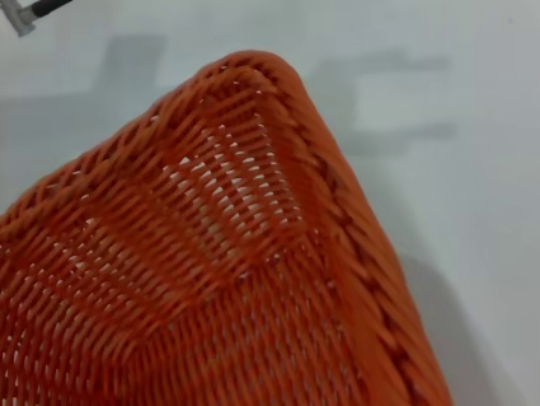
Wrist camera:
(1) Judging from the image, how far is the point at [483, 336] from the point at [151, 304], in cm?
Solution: 18cm
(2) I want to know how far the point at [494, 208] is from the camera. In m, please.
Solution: 0.45m
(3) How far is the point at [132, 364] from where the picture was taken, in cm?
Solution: 42cm
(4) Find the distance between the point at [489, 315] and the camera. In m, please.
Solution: 0.40m
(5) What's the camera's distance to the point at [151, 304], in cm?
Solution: 43cm
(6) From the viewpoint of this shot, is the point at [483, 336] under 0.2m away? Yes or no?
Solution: no
